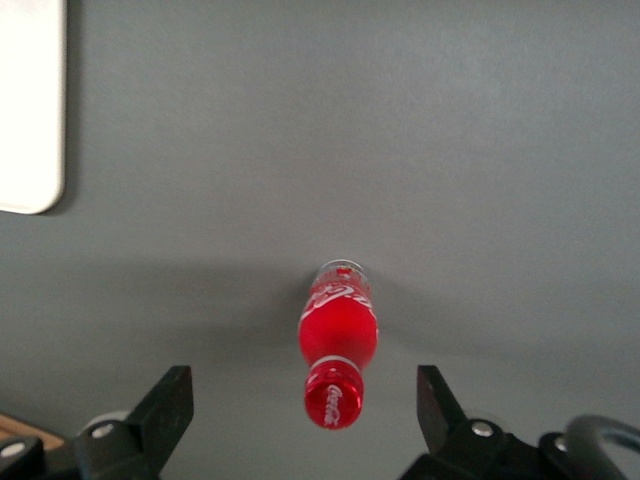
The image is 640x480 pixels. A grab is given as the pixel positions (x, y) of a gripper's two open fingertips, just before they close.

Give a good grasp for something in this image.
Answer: [[267, 340], [406, 375]]

